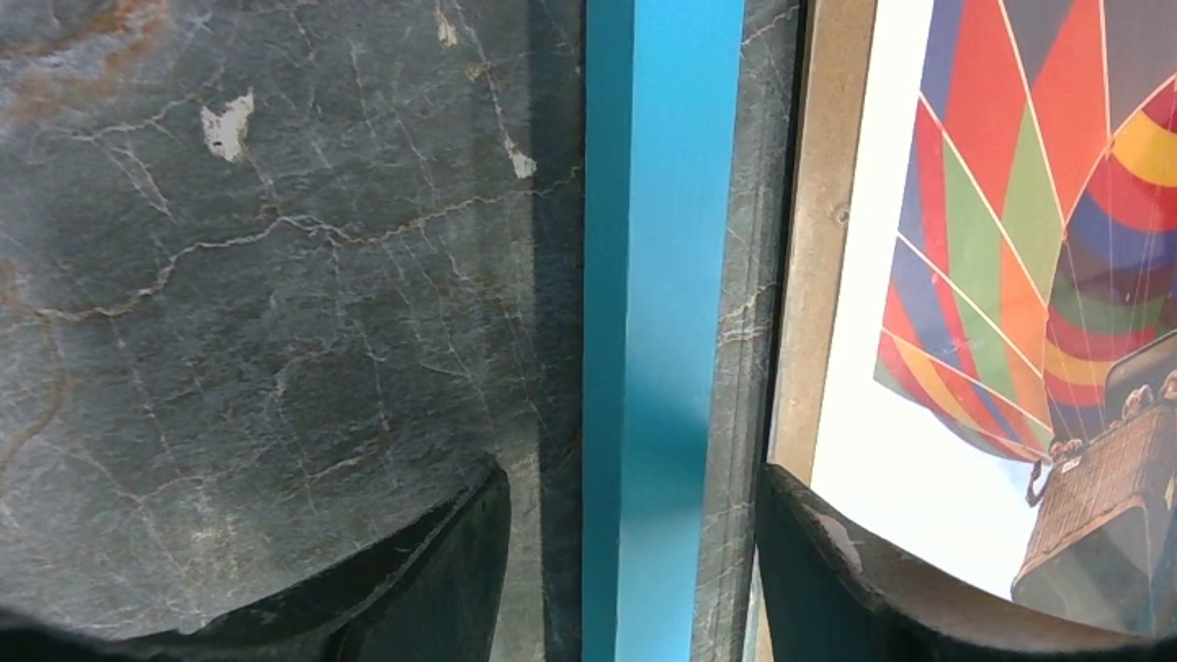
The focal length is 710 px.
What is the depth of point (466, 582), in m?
0.113
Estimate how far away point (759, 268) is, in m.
0.164
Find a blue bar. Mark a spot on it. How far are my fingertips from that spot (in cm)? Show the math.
Where the fingertips would meet: pixel (628, 482), depth ≈ 14.9 cm
Blue bar: pixel (662, 53), depth ≈ 11.6 cm
Ahead = object depth − fingertip depth = 11.6 − 14.9 = -3.3 cm
Right of the fingertips ≈ 0.6 cm
Down from the fingertips ≈ -7.5 cm
Total distance = √(ahead² + right² + down²) = √((-3.3)² + 0.6² + (-7.5)²) = 8.2 cm
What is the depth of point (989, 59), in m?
0.168
